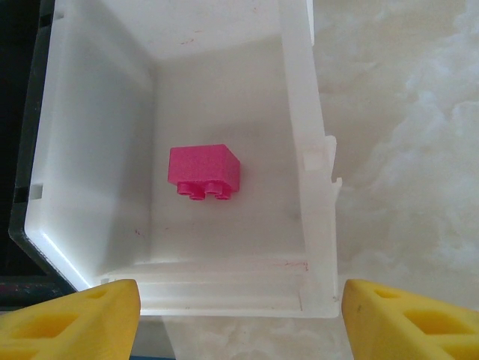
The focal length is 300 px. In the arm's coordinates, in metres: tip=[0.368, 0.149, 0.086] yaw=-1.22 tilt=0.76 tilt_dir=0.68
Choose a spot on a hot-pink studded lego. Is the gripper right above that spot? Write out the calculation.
Hot-pink studded lego: pixel (203, 171)
Spot straight below the gripper: (266, 286)
Offset right in the picture ≈ -0.032 m
Offset up in the picture ≈ 0.055 m
Picture right, in the arm's axes = (cos(yaw), sin(yaw)) = (cos(-1.22), sin(-1.22)) = (0.344, -0.939)
Picture up, in the arm's axes = (-sin(yaw), cos(yaw)) = (0.939, 0.344)
Move = offset right · picture right + offset up · picture up = -0.032 · (0.344, -0.939) + 0.055 · (0.939, 0.344) = (0.041, 0.049) m
Target = tip + move = (0.368, 0.149) + (0.041, 0.049) = (0.409, 0.198) m
Distance to move = √(0.041² + 0.049²) = 0.064 m
Lined up (within 0.02 m)? 0.064 ≥ 0.02, so no
